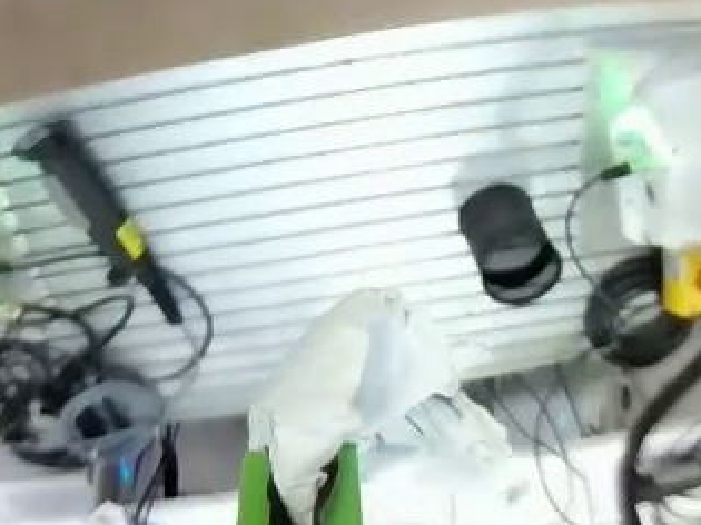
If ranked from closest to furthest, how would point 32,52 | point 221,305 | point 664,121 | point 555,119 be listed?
point 32,52 < point 664,121 < point 555,119 < point 221,305

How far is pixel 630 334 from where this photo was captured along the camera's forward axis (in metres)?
0.937

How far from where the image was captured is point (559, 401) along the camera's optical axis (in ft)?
3.207

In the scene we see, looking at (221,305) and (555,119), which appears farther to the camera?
(221,305)

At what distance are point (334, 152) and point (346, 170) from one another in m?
0.023

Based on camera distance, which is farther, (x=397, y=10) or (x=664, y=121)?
(x=664, y=121)

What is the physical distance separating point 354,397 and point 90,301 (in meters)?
0.730

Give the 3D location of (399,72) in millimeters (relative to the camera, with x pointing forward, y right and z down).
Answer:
(728, 47, -174)

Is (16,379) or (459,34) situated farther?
(16,379)

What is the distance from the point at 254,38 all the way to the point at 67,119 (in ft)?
0.856

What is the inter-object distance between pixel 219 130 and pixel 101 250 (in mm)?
164

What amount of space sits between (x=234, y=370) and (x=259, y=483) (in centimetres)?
80.3

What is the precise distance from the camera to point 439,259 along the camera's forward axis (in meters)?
0.863

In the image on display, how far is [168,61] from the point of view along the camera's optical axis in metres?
0.544

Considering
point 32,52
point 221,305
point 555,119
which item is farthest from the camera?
point 221,305

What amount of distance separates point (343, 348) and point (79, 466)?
35.07 inches

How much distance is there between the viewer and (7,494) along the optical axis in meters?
0.944

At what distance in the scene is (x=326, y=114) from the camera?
744mm

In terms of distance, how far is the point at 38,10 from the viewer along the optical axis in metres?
0.503

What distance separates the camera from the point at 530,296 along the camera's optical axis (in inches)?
30.89

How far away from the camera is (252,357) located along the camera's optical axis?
0.915 metres

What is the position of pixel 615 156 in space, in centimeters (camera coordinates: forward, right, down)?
(78.5, 26.8, -10.6)

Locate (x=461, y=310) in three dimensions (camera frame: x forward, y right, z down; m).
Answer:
(0.907, 0.126, 0.053)
